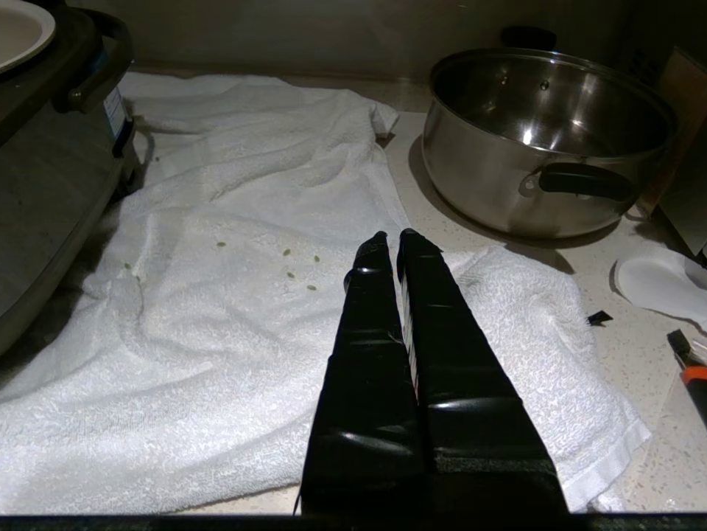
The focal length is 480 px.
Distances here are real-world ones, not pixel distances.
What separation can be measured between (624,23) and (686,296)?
0.38 m

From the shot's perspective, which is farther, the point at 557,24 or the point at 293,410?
the point at 557,24

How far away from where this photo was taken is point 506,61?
0.56 m

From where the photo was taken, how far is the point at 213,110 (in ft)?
1.95

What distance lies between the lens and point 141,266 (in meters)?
0.41

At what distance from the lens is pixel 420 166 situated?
570 millimetres

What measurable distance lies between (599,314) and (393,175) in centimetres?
26.4

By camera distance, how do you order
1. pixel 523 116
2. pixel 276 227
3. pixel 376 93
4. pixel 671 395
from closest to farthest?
pixel 671 395, pixel 276 227, pixel 523 116, pixel 376 93

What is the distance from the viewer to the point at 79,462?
0.966 feet

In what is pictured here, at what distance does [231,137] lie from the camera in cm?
55.2

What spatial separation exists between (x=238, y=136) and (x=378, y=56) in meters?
0.24

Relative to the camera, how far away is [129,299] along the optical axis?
0.39 meters

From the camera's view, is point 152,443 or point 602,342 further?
point 602,342

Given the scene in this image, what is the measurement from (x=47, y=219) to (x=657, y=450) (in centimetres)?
45.5

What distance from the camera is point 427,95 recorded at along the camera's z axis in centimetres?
67.4

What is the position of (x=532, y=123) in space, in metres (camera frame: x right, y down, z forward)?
(0.221, -0.174, 0.579)

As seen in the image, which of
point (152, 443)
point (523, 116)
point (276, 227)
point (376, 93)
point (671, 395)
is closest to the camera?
point (152, 443)

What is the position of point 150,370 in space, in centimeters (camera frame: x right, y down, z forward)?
(-14.7, 7.6, 34.6)

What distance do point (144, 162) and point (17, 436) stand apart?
300 mm

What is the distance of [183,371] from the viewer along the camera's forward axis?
0.35 meters

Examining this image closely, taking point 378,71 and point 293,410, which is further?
point 378,71

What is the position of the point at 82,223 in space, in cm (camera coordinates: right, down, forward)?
(-21.3, -3.3, 37.8)

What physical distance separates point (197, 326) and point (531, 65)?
1.579 ft
